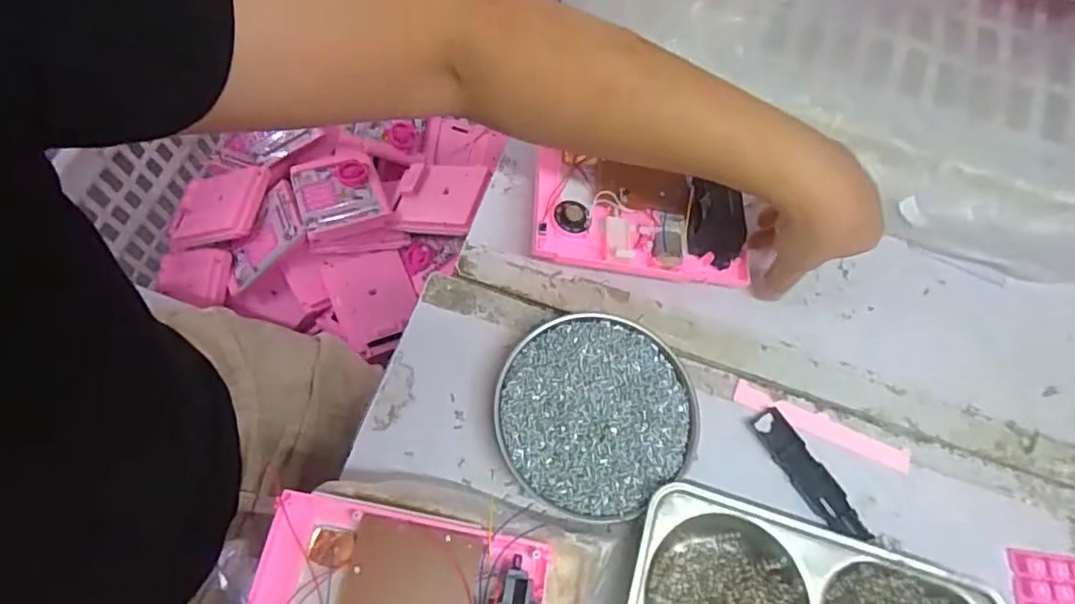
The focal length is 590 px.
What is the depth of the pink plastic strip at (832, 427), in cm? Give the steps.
Edge pixels: (733, 389), (910, 463)
Actual span ≈ 13.7 cm
Apparent span = √((910 − 733)² + (463 − 389)²) = 192 px
Depth = focal length × actual span / apparent span = 590 × 13.7 / 192 = 42.1 cm
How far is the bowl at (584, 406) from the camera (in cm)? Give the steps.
Edge pixels: (596, 313), (596, 524)
Actual span ≈ 14.6 cm
Apparent span = 524 − 313 = 211 px
Depth = focal length × actual span / apparent span = 590 × 14.6 / 211 = 40.8 cm
